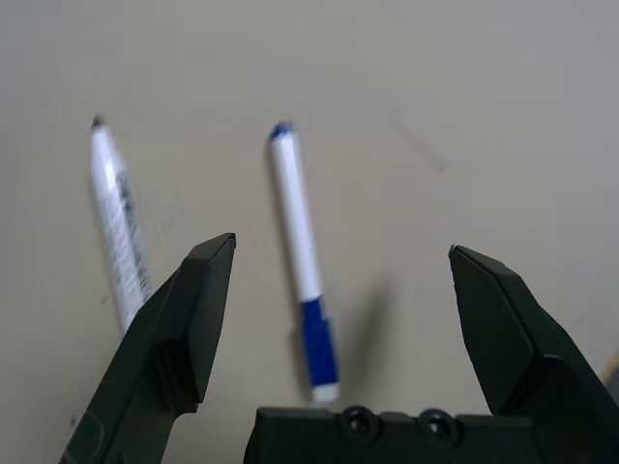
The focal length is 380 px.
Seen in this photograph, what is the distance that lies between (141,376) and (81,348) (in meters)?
0.14

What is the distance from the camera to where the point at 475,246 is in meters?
0.17

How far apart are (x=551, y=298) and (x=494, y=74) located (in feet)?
0.33

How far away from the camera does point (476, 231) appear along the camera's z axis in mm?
165

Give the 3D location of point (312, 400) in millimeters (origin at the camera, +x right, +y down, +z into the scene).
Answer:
(2, 75, 170)

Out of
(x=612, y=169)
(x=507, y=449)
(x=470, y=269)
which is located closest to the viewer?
(x=507, y=449)

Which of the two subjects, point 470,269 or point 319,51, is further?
point 319,51

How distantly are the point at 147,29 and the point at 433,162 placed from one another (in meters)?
0.14

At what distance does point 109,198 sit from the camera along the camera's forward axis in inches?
6.50

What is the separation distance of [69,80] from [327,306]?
0.16 meters

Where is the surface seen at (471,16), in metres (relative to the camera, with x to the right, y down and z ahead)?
(0.071, -0.095, 0.164)

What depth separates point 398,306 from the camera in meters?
0.17

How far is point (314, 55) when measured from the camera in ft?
0.55

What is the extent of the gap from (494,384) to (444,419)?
0.04m

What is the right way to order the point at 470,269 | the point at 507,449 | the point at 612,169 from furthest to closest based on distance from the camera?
the point at 612,169 → the point at 470,269 → the point at 507,449

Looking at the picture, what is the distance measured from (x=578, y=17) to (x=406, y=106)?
82 millimetres

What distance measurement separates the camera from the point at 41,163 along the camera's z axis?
0.18 metres

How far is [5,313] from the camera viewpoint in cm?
17.9

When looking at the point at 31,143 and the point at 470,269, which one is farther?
the point at 31,143

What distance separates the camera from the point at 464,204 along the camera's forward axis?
0.541 feet

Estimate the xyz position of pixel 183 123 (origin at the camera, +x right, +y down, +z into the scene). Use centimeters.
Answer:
(-5.7, -5.1, 17.2)

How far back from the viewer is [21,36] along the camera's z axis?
0.578 feet

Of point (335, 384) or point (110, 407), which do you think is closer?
point (110, 407)
